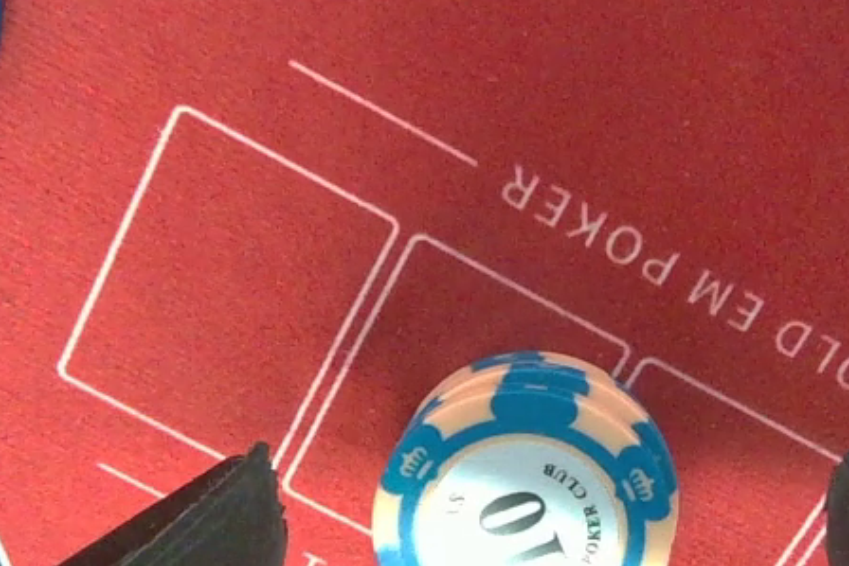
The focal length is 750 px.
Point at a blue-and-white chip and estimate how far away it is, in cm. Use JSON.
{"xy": [525, 515], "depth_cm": 9.7}
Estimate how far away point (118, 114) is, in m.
0.103
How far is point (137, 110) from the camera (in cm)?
10.3
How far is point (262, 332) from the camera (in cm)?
10.8
